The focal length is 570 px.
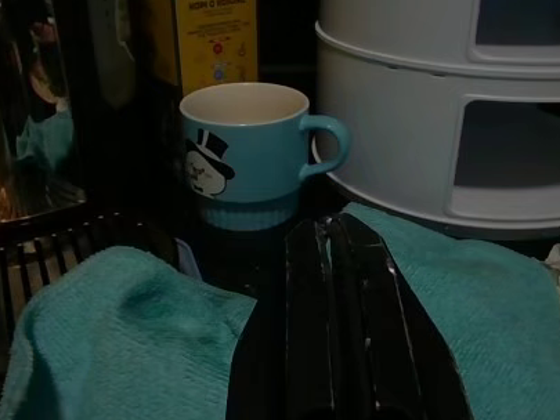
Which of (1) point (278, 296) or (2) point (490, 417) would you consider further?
(2) point (490, 417)

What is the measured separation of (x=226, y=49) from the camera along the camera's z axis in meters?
0.388

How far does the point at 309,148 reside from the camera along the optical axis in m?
0.363

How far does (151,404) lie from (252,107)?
0.745 ft

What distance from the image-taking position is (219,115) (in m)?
0.368

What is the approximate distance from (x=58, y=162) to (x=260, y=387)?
0.859ft

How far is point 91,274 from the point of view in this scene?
8.96 inches

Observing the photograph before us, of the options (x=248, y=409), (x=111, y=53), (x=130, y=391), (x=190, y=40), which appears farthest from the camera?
(x=190, y=40)

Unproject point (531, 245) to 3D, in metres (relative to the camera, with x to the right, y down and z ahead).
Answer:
(0.154, 0.021, 0.349)

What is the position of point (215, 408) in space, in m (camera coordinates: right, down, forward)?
(-0.022, 0.066, 0.194)

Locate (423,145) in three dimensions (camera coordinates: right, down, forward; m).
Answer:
(0.086, -0.039, 0.334)

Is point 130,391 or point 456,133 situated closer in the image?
point 130,391

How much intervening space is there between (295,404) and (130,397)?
14.7cm

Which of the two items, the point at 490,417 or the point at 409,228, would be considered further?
the point at 409,228

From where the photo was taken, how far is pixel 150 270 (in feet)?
0.746

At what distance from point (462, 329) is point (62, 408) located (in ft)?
0.530

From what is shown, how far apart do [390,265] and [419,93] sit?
0.840ft

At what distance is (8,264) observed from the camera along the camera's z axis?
28.5cm

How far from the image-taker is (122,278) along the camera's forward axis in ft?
0.730

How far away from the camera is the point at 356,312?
7.7cm

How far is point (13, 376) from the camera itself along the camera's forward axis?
0.193 metres

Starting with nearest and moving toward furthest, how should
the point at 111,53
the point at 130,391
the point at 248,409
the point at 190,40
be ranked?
the point at 248,409
the point at 130,391
the point at 111,53
the point at 190,40
